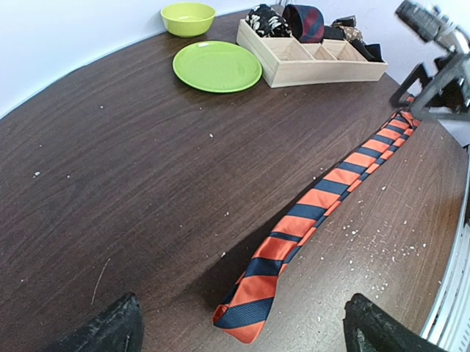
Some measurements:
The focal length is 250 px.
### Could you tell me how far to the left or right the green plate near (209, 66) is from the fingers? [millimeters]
Best guess: 60 mm to the left.

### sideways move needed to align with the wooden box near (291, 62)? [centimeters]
About 7.6 cm to the right.

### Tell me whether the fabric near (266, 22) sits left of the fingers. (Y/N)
N

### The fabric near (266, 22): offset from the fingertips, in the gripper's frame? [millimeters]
Go 40 mm to the right, 193 mm up and 394 mm forward.

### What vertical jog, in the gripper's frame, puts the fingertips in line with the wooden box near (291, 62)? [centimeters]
Move 11.6 cm up.

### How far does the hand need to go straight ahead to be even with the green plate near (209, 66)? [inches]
Close to 14.9 in.

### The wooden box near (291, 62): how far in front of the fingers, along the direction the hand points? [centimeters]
Close to 34.9 cm.

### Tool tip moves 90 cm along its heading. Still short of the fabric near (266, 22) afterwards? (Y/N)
N

